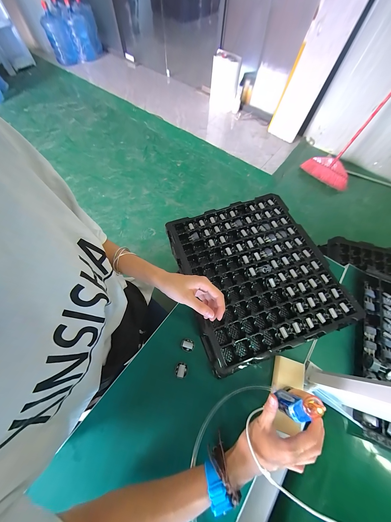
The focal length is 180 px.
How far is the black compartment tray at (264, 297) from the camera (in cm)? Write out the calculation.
Opposite edges: (231, 204), (291, 348)
Real span ~ 38.7 cm
Span in pixels = sqrt((291 - 231)**2 + (348 - 204)**2) = 156 px
Depth = focal length * real span / span in pixels = 180 * 38.7 / 156 = 44.7 cm
